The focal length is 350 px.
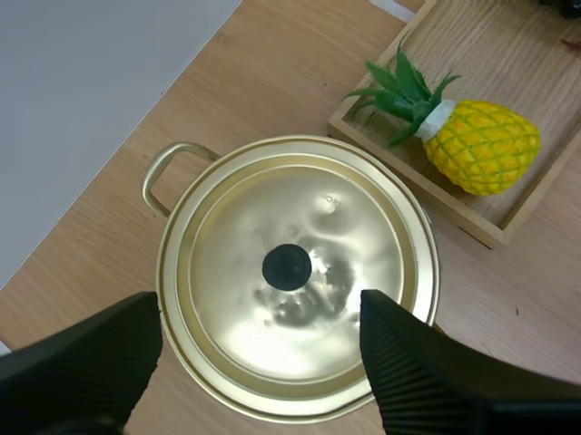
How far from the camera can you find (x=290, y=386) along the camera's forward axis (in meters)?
0.20

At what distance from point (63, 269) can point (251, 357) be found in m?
0.21

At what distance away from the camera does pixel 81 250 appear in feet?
1.01

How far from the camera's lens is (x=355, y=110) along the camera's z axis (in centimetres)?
28.4

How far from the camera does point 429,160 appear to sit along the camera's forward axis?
277 mm

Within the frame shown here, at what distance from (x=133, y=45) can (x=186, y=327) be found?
0.28 meters

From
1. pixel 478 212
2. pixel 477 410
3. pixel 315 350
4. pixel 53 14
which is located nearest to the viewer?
pixel 477 410

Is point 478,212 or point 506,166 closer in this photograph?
point 506,166

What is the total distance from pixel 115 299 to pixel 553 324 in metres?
0.34

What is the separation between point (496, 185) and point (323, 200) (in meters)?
0.11

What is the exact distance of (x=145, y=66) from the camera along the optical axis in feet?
1.08

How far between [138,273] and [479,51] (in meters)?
0.34

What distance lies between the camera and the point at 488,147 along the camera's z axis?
21.7 centimetres

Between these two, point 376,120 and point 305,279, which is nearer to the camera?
point 305,279

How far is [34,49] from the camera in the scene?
1.146 feet

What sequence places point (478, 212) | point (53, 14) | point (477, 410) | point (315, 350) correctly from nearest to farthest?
point (477, 410), point (315, 350), point (478, 212), point (53, 14)

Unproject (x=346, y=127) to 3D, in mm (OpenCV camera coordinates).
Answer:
(39, -69, 275)

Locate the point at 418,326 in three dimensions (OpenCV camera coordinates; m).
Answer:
(0.030, 0.027, 0.085)

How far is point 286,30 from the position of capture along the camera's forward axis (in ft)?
1.05

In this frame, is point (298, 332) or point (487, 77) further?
point (487, 77)

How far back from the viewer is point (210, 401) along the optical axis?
27.6 cm

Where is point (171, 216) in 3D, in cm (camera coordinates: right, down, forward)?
(-8.0, 0.0, 22.3)

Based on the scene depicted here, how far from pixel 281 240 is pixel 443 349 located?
14.8 cm
